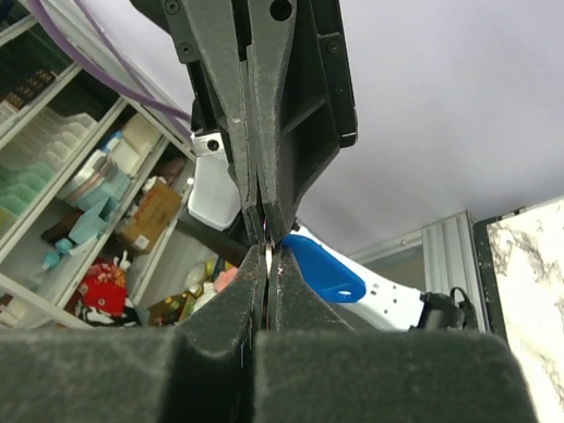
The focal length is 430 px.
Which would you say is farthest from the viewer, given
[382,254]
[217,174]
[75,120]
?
[75,120]

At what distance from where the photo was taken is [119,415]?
0.031m

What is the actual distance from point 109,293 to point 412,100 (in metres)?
1.755

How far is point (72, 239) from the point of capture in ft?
7.173

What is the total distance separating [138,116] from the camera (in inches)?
105.53

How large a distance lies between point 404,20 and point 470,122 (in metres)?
0.203

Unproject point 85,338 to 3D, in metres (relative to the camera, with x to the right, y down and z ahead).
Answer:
(-0.016, 0.010, 0.035)

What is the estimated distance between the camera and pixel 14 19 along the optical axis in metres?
2.406

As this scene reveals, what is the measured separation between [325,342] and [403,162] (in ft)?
2.452

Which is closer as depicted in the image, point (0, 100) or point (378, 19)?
point (378, 19)

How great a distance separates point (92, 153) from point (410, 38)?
7.020ft

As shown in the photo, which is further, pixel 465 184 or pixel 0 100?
pixel 0 100

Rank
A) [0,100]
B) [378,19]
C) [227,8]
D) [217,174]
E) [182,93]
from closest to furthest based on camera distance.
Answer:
1. [227,8]
2. [217,174]
3. [378,19]
4. [182,93]
5. [0,100]

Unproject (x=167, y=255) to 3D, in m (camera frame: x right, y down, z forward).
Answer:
(-0.707, 0.272, 2.674)

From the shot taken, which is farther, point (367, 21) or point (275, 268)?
point (367, 21)

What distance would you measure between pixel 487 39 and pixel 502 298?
1.246 feet

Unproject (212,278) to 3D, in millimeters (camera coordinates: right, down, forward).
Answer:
(-388, 373, 2415)

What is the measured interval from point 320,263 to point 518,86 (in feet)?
1.970

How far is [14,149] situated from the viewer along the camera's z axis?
210.6 centimetres

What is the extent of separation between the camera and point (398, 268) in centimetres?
83.6

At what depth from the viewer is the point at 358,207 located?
845mm

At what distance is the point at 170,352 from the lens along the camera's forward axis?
3.7 centimetres

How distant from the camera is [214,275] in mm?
2456
